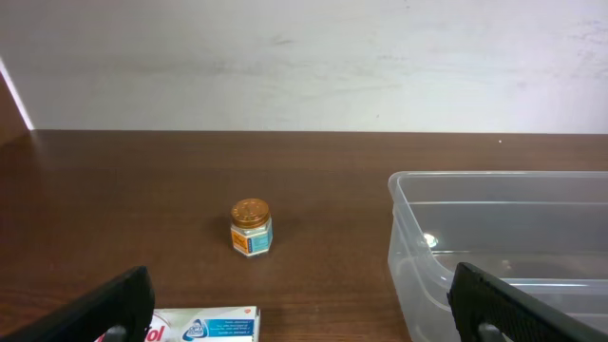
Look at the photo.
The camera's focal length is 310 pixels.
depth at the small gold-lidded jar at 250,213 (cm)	32
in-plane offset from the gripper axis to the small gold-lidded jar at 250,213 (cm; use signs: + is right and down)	(-6, 11)
